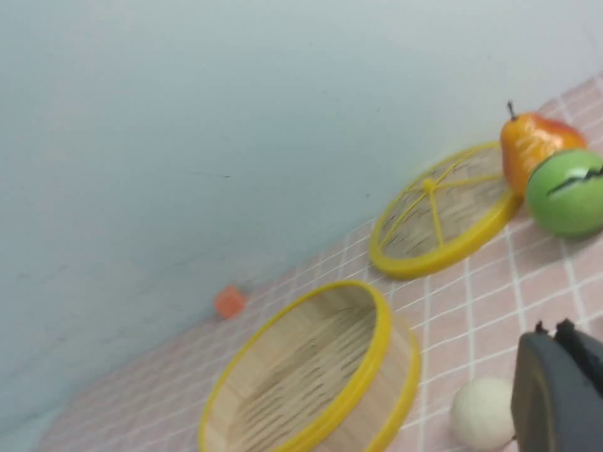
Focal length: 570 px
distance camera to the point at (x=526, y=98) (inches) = 28.9
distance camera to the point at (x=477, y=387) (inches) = 16.2
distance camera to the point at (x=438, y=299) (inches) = 23.1
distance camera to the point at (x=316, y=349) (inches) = 24.3
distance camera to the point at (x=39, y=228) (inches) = 36.6
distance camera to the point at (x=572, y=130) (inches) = 21.4
